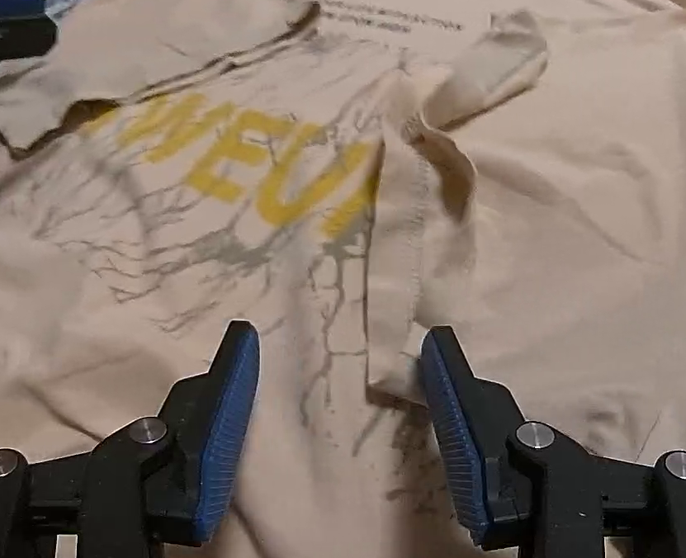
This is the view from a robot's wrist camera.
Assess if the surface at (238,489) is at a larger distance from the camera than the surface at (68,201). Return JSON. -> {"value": false}
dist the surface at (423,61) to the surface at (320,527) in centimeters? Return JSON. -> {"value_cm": 18.8}
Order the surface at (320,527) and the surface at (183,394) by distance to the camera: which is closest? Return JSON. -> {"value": "surface at (183,394)"}
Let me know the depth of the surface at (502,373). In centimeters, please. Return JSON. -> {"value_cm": 13.6}
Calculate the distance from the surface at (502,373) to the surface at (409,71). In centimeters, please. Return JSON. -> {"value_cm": 13.7}
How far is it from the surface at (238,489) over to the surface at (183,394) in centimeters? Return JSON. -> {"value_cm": 4.5}
